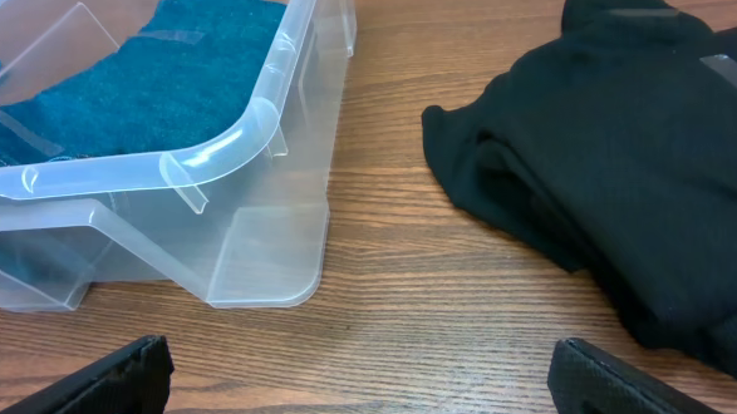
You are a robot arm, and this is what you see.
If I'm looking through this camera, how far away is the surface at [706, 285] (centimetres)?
16.1 cm
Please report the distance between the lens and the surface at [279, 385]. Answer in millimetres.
215 mm
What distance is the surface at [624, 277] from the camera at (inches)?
6.7 in
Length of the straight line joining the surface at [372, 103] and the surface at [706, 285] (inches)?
10.6 in
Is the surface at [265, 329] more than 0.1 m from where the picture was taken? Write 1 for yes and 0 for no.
1
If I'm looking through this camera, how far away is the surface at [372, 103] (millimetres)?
362 mm
